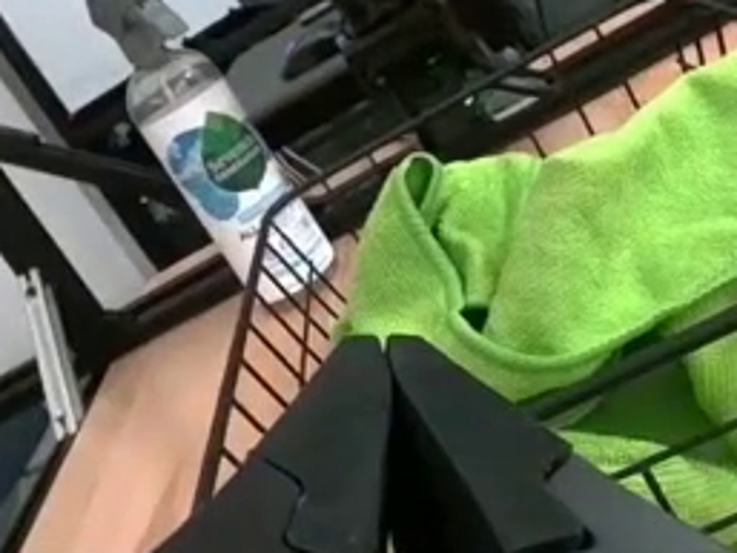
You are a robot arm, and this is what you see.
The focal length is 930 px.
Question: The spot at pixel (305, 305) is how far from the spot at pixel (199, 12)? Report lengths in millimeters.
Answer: 2957

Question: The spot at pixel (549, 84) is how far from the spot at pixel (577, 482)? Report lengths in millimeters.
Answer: 718

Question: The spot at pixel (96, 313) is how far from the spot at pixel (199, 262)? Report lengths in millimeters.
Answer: 103

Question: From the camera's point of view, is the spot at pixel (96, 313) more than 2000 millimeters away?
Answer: no

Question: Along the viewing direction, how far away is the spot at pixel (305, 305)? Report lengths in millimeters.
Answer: 678

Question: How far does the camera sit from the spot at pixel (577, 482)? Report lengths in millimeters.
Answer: 71

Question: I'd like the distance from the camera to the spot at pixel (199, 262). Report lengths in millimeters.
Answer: 845

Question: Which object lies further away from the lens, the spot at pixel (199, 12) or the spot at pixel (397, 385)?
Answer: spot at pixel (199, 12)

